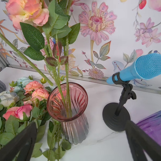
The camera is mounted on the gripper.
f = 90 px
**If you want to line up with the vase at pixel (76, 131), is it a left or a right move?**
left

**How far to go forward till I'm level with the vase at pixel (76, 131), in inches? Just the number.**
4.2

